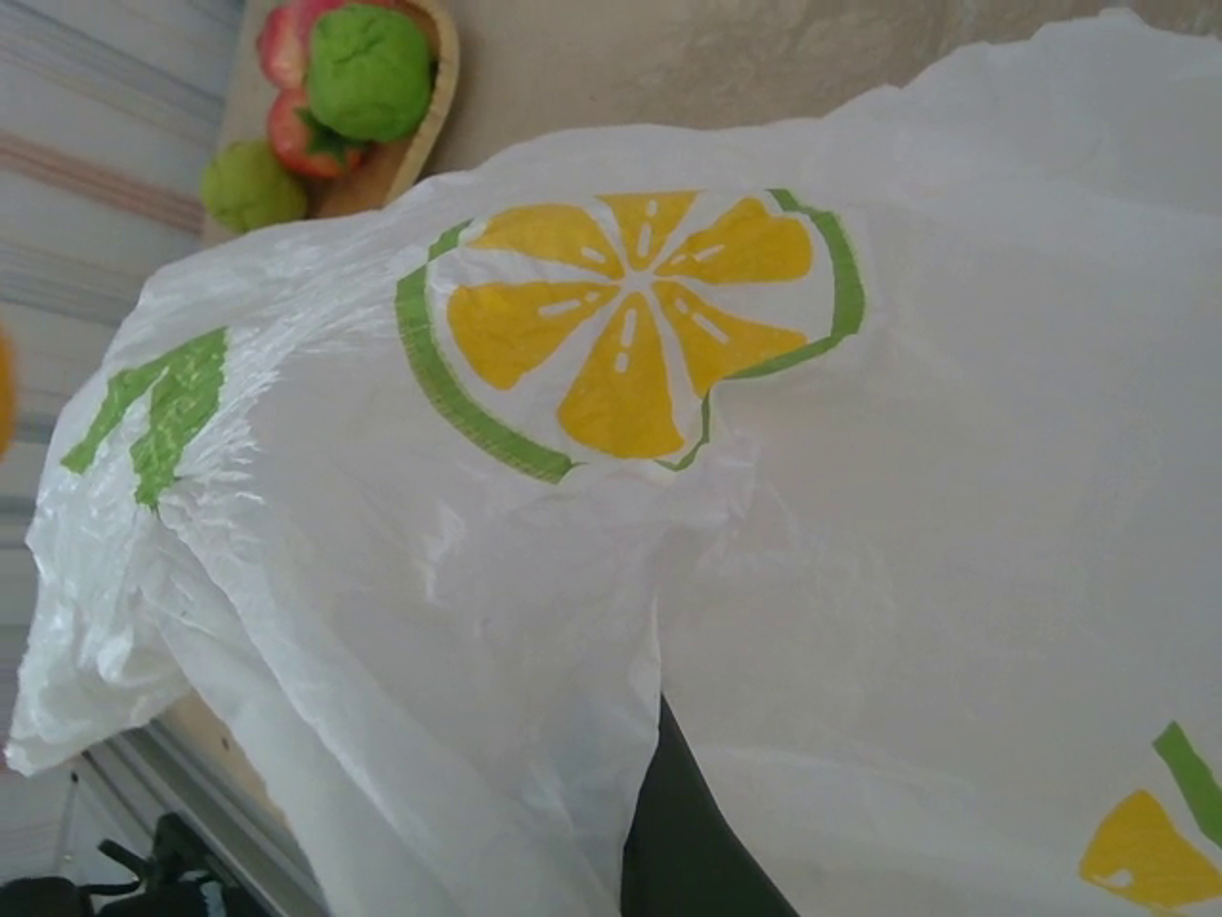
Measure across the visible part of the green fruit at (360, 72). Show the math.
Physical span ~ 6.6 cm
Edge pixels: (308, 72), (430, 72)
Span in pixels = 430 - 308 = 122 px
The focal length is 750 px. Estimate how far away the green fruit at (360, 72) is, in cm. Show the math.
Distance from the camera = focal length * physical span / span in pixels = 750 * 6.6 / 122 = 40.6 cm
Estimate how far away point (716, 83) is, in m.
0.334
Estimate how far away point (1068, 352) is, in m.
0.219
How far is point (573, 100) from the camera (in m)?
0.390
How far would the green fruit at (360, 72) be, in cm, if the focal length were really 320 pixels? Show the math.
Distance from the camera = focal length * physical span / span in pixels = 320 * 6.6 / 122 = 17.3 cm
